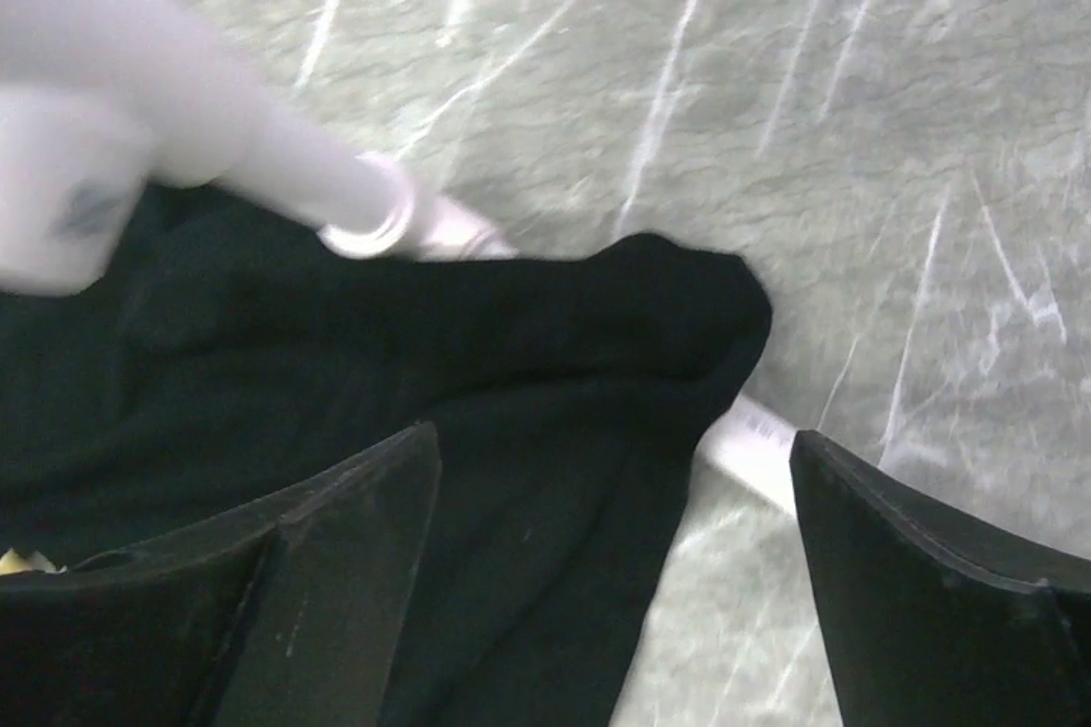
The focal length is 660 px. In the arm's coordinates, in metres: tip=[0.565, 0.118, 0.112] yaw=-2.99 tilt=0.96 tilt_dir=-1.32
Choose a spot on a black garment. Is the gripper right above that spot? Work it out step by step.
Black garment: at (249, 355)
Going straight down, the gripper lands at: (654, 434)
Gap right in the image ~ -0.164 m
Gap up in the image ~ 0.030 m
Image right, in the arm's axes = (cos(yaw), sin(yaw)) = (cos(-2.99), sin(-2.99)) = (-0.989, -0.151)
Image up, in the arm's axes = (-sin(yaw), cos(yaw)) = (0.151, -0.989)
Move = gap right * image right + gap up * image up = -0.164 * (-0.989, -0.151) + 0.030 * (0.151, -0.989) = (0.167, -0.005) m
New position = tip + move = (0.565, 0.118) + (0.167, -0.005) = (0.732, 0.113) m
Distance to move = sqrt(0.167**2 + (-0.005)**2) = 0.167 m
Lined up (within 0.02 m)? 0.167 >= 0.02, so no
